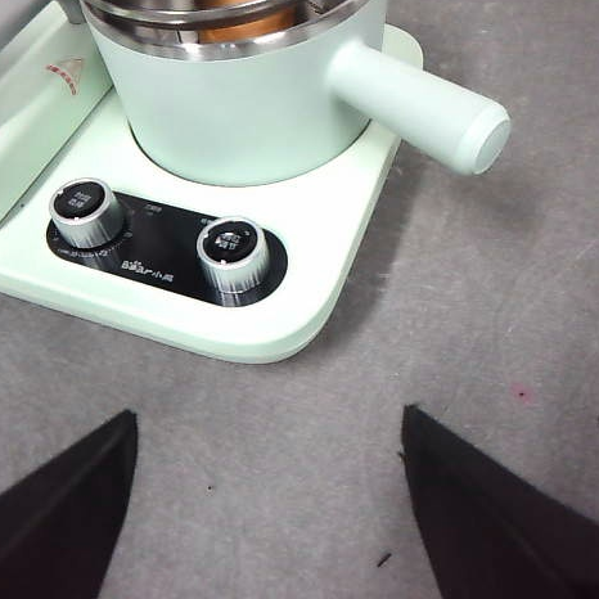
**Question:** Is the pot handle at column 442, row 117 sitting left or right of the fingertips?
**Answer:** Right.

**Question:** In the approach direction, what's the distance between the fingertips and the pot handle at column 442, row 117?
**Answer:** 14.8 centimetres.

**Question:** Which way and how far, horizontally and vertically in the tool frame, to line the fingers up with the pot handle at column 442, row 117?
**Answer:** Right by 7.3 centimetres, up by 5.1 centimetres.

